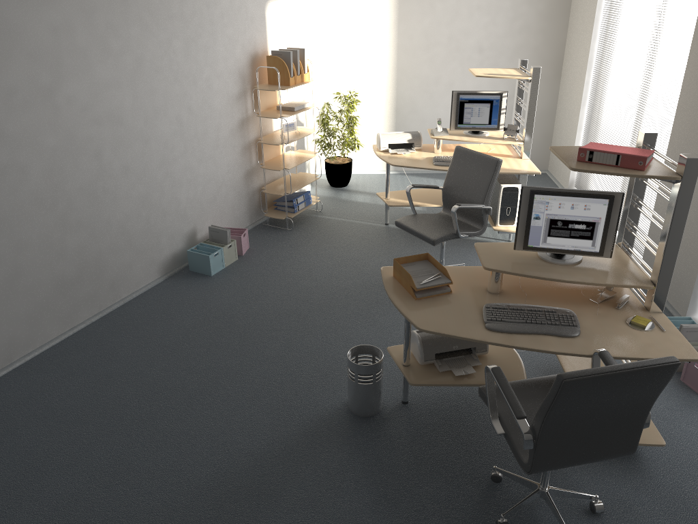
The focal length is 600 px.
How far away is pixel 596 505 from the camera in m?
2.89

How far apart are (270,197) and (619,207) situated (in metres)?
3.81

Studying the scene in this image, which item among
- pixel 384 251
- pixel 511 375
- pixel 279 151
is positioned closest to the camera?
pixel 511 375

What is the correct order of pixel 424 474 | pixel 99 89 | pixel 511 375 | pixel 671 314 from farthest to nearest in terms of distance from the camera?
pixel 671 314 → pixel 99 89 → pixel 511 375 → pixel 424 474

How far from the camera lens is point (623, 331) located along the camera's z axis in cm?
302

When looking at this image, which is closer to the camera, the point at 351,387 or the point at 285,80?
the point at 351,387

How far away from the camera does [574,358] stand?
12.6ft

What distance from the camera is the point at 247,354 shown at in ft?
13.6

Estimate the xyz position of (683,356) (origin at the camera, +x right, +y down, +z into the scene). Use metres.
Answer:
(1.56, 0.44, 2.82)

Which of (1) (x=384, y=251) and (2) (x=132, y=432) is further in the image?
(1) (x=384, y=251)

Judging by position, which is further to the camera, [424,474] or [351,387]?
[351,387]

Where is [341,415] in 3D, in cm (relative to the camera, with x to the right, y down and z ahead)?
(-5, 90, 357)

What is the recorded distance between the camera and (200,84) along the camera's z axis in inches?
200

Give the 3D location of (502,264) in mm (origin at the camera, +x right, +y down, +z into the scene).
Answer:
(847, 13, 3347)

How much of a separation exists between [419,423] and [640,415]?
134 centimetres

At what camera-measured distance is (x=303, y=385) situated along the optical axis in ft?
12.6

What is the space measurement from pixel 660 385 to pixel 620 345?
59cm

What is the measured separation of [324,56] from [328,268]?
10.0ft

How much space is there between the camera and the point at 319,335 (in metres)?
4.34

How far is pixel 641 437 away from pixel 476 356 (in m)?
0.95

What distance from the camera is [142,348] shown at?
4.21 m

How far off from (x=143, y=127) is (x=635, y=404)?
386cm

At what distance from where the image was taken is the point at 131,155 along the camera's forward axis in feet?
15.0
